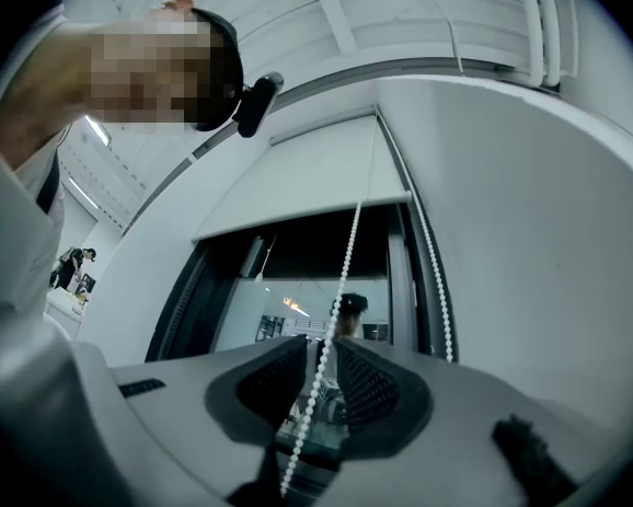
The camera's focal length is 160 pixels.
### Please verify whether the lens is less than 60 cm from the white roller blind seen at (300, 186).
Yes.

### Please verify whether the lens is less than 30 cm from pixel (460, 210).
Yes.

### Please verify whether the lens is less than 50 cm from pixel (403, 308).
Yes.

### Please verify whether the lens is less than 150 cm from pixel (340, 135).
Yes.

### Please verify whether the lens is less than 80 cm from pixel (210, 323).
Yes.

### Please verify whether the lens is less than 9 cm from pixel (446, 252).
No.

### Depth check: is pixel (444, 147) in front of pixel (182, 205) from the camera's point of view?
Yes.

### Length of the straight line joining the white roller blind seen at (300, 186) and pixel (460, 210)?
The distance from the white roller blind seen at (300, 186) to pixel (460, 210) is 42.4 cm.

